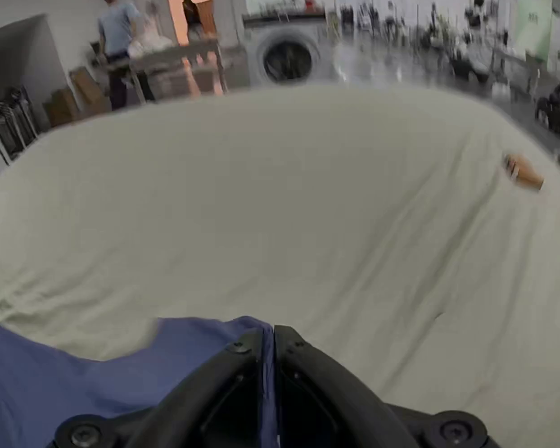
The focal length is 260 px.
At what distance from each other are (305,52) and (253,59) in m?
0.39

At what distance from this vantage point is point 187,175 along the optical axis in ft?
1.38

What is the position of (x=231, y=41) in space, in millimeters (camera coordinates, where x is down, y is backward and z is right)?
(-4585, -5304, -1192)

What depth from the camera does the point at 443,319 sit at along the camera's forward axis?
0.688 ft

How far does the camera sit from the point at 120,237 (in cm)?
32.7

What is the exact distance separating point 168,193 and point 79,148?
0.55 meters

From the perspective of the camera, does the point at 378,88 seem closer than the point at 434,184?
No

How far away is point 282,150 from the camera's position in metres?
0.45

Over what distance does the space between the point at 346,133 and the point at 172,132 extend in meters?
0.41

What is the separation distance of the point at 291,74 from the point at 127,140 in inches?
61.35

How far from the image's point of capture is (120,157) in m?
0.52

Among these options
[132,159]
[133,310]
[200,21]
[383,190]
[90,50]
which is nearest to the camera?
[133,310]

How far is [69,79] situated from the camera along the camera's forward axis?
3422 mm

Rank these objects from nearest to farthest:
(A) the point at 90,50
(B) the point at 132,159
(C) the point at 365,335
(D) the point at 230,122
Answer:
1. (C) the point at 365,335
2. (B) the point at 132,159
3. (D) the point at 230,122
4. (A) the point at 90,50

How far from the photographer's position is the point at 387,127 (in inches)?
19.46

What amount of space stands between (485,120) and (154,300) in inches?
34.41

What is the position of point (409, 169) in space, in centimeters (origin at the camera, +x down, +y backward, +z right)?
(-9.0, -38.2, 21.4)

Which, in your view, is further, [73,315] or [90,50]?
[90,50]

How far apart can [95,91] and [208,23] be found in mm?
3267

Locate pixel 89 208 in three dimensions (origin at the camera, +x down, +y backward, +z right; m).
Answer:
(-0.028, -0.387, -0.350)

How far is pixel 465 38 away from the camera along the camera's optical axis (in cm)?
281.5

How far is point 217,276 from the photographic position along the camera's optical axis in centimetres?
27.3

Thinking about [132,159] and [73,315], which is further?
[132,159]
